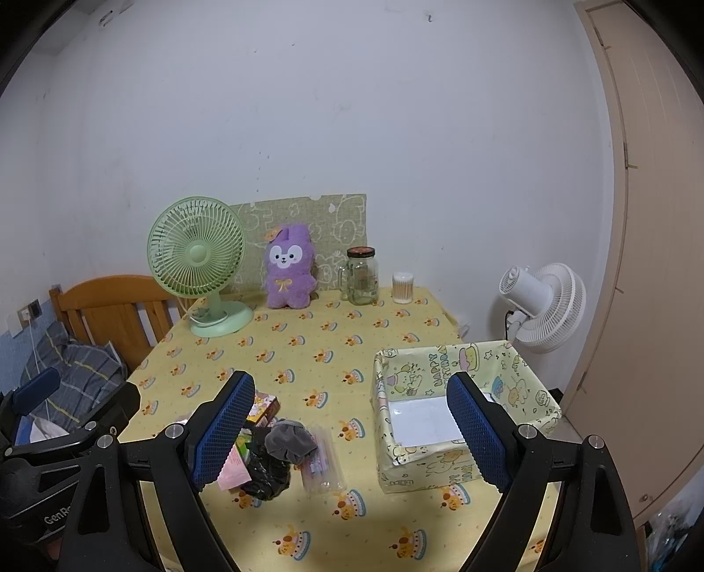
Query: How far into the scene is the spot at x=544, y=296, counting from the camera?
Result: Around 25.0 inches
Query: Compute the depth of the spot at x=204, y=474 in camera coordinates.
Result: Around 2.4 inches
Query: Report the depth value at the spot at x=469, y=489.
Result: Around 9.2 inches
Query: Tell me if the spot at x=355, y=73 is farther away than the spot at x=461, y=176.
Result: No
